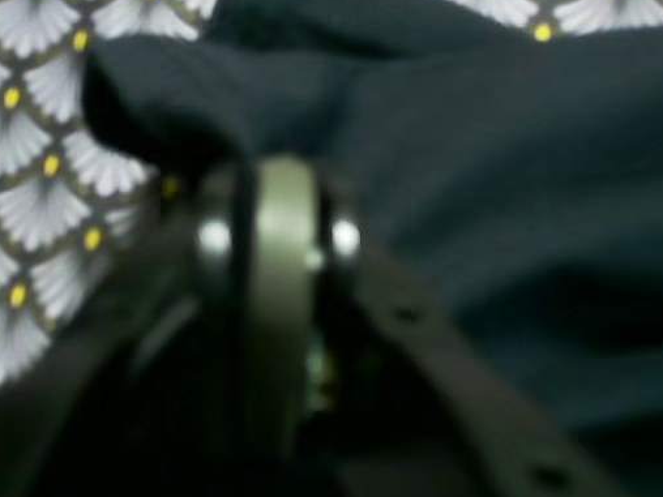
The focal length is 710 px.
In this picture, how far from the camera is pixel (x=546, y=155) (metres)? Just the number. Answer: 0.177
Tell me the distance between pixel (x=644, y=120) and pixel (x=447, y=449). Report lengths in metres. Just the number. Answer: 0.129
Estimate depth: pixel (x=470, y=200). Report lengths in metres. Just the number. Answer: 0.177
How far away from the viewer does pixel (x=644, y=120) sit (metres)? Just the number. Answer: 0.177
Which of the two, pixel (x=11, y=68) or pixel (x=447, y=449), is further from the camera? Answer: pixel (x=11, y=68)
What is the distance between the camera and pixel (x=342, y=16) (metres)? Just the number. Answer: 0.191
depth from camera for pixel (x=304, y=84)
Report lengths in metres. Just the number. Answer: 0.186
